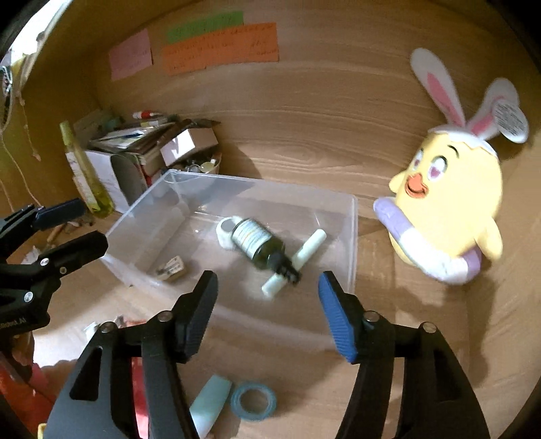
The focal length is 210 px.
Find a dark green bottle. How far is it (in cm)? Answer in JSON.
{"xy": [263, 249], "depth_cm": 20.9}
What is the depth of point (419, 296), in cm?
19.3
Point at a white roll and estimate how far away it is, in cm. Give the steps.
Location: (224, 229)
Edge pixels: (223, 247), (231, 216)
Apparent span = sqrt((231 - 223)^2 + (247 - 216)^2) = 32 px
Actual span: about 4.1 cm
Distance = focal length * actual span / apparent span = 210 * 4.1 / 32 = 26.9 cm
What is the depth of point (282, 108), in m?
0.275
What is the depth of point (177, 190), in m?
0.295
